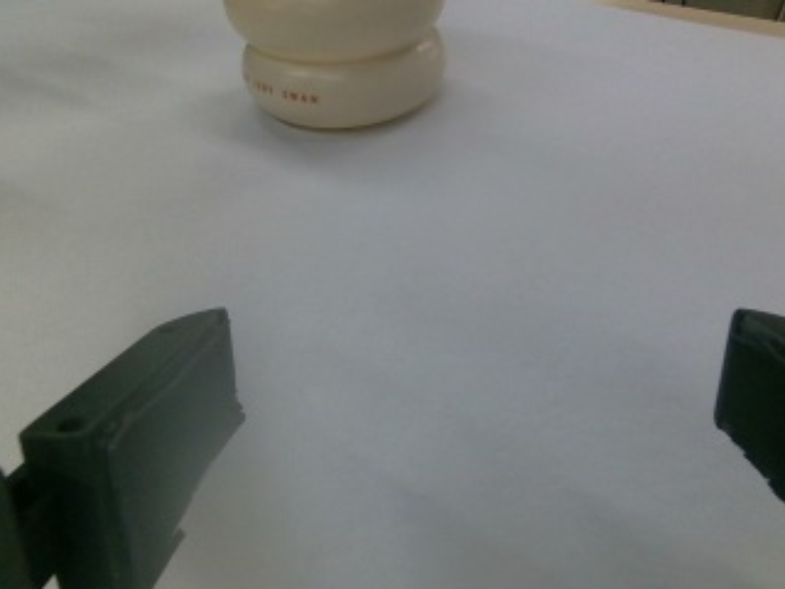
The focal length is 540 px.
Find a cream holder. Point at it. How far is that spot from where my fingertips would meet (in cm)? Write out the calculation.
Where the fingertips would meet: at (468, 324), depth ~ 11.2 cm
Cream holder: at (342, 55), depth ~ 22.6 cm
Forward = object depth - fingertip depth = 22.6 - 11.2 = 11.4 cm
Right of the fingertips ~ -4.4 cm
Down from the fingertips ~ -10.8 cm
Straight-line distance = sqrt(forward**2 + right**2 + down**2) = sqrt(11.4**2 + (-4.4)**2 + (-10.8)**2) = 16.3 cm
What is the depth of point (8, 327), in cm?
17.1
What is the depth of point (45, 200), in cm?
22.3
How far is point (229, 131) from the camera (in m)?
0.260
